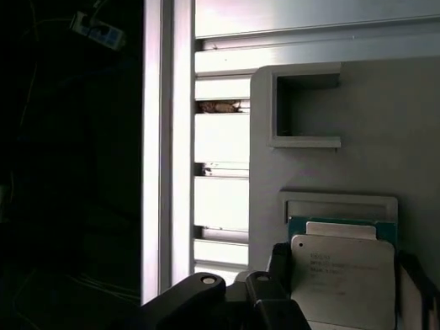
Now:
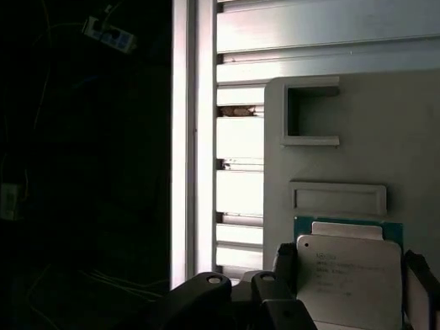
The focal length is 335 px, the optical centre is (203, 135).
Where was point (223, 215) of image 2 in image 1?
[202, 228]
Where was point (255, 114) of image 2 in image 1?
[240, 110]
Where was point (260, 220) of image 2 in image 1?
[245, 236]
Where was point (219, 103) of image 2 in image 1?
[198, 97]
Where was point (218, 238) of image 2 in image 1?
[196, 256]
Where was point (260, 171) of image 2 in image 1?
[245, 177]
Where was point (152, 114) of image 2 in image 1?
hidden
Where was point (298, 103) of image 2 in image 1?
[290, 97]
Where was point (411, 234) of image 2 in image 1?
[428, 257]
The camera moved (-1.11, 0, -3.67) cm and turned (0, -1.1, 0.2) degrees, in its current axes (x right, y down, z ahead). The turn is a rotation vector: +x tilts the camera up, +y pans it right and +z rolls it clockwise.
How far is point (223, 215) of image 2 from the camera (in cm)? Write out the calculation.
In image 1: (202, 228)
Lens distortion: small
With the camera's turn undone = (202, 228) rotated by (0, 1.1, -0.2) degrees = (209, 228)
Parallax in x = 209 - 223 = -14 px
Pixels from centre = 209 - 203 = 6 px
Depth = (focal length × move right - pixels from centre × move ahead) / parallax = (335 × (-1.11) - 6 × (-3.67)) / (-14) = (-371.85 - (-22.02)) / (-14) = -349.83 / (-14) = 25.0 cm
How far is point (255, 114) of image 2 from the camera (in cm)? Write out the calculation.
In image 1: (240, 110)
Lens distortion: small
With the camera's turn undone = (240, 110) rotated by (0, 1.1, -0.2) degrees = (246, 110)
Parallax in x = 246 - 255 = -9 px, too small to triangulate
Estimated depth ≈ 24.0 cm
